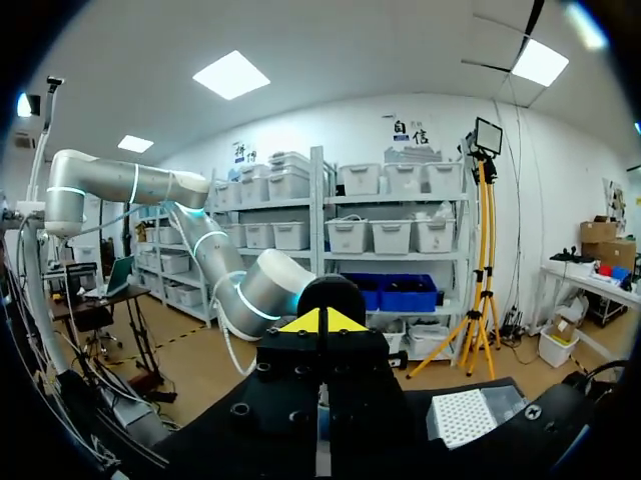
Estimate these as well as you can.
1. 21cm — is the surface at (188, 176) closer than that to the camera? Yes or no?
no
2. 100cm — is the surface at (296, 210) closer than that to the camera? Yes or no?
no
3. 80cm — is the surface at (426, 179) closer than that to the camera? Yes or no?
no
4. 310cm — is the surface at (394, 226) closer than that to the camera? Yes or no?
yes
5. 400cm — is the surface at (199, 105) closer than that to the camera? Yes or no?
yes
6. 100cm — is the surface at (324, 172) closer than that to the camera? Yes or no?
no
